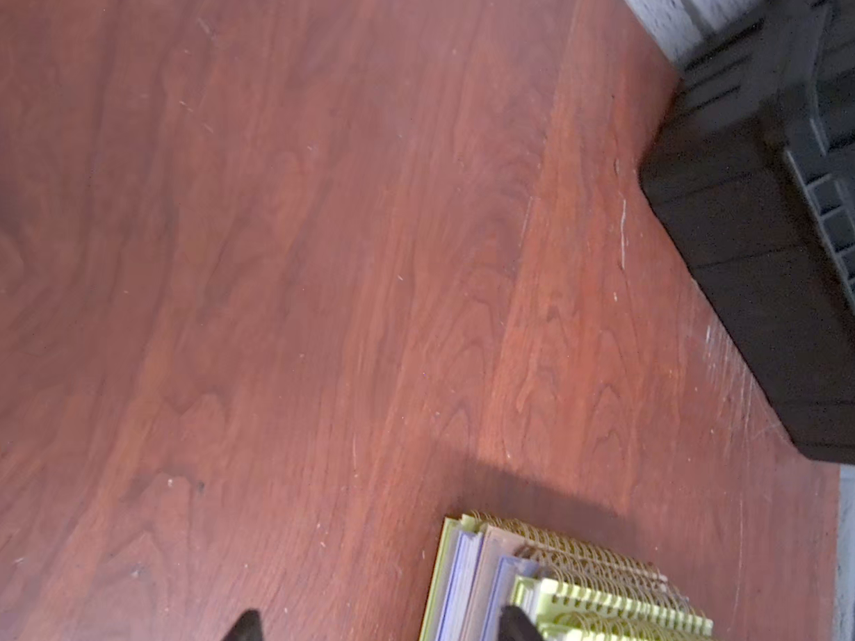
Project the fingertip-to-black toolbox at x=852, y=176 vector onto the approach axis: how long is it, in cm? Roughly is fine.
24 centimetres
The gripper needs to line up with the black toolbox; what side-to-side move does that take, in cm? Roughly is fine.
29 centimetres to the right
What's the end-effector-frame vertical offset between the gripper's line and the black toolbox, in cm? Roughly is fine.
5 centimetres up
